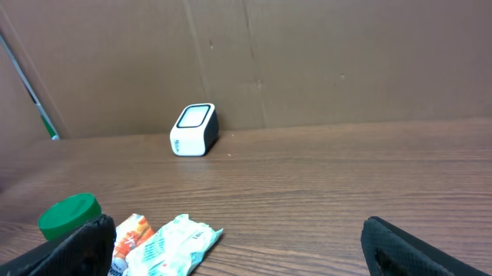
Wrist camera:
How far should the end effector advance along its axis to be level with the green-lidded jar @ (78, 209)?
The green-lidded jar @ (78, 209) is 17.5 cm ahead.

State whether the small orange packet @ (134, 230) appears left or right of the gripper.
That's left.

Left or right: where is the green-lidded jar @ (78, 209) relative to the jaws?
Left!

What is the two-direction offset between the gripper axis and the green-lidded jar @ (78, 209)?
It's 21.3 cm left and 14.5 cm down in the gripper's frame.

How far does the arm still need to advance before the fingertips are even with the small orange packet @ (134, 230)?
Around 16.4 cm forward.

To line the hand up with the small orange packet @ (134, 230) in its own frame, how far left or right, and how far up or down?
You'd move 14.0 cm left and 16.8 cm down.

